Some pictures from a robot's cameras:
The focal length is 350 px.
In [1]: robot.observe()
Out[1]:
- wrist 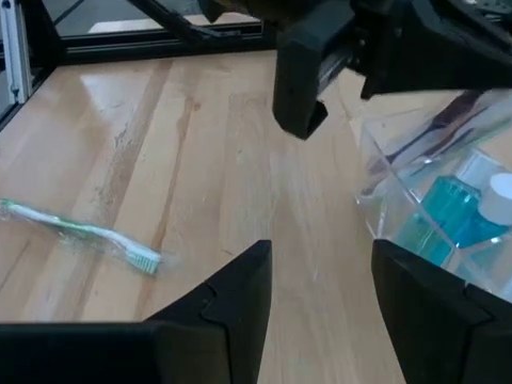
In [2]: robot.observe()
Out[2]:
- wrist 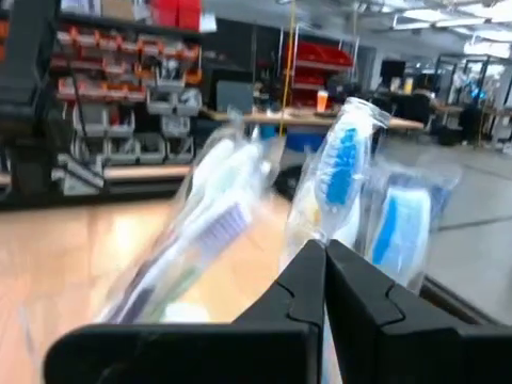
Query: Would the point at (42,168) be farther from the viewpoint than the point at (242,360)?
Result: Yes
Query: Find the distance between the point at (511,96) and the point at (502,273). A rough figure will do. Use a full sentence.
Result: The vector from the point at (511,96) to the point at (502,273) has a length of 435 cm.
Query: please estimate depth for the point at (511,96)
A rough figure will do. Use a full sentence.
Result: In camera coordinates, the point at (511,96) has a depth of 501 cm.
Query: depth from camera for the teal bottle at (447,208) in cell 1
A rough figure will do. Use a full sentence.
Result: The z-distance from the camera to the teal bottle at (447,208) in cell 1 is 21 cm.
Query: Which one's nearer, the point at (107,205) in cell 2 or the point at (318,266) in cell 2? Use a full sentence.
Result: Measured from the camera, the closer of the point at (107,205) in cell 2 and the point at (318,266) in cell 2 is the point at (318,266) in cell 2.
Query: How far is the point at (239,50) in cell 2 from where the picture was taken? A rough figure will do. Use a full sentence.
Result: The camera depth at the point at (239,50) in cell 2 is 417 cm.
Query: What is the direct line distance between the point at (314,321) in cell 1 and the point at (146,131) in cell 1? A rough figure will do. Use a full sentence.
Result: From the point at (314,321) in cell 1 to the point at (146,131) in cell 1 it is 29 cm.
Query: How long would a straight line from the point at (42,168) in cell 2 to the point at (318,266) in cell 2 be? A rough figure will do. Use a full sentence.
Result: As the crow flies, the point at (42,168) in cell 2 to the point at (318,266) in cell 2 is 50 cm.
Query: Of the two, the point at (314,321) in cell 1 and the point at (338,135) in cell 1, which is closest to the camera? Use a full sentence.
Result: Between the point at (314,321) in cell 1 and the point at (338,135) in cell 1, the lens is nearest to the point at (314,321) in cell 1.
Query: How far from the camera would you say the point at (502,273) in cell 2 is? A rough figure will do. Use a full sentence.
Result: The point at (502,273) in cell 2 is at a depth of 202 cm.
